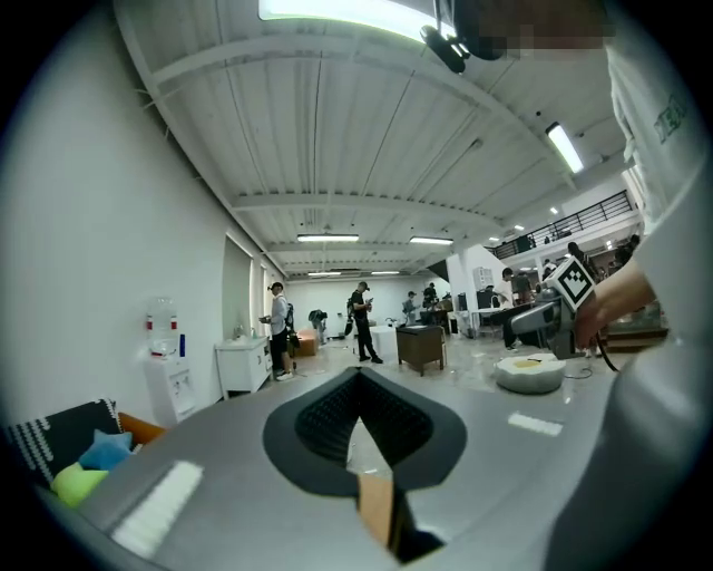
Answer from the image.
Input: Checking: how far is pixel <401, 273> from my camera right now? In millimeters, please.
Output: Roughly 5596 mm.
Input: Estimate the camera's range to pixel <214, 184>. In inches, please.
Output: 58 in, roughly.
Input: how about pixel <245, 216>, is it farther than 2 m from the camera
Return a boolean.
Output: True
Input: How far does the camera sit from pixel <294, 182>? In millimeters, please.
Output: About 2026 mm from the camera.
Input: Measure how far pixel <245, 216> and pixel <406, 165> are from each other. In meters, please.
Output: My estimate is 2.63 m.
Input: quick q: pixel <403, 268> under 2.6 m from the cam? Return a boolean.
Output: False
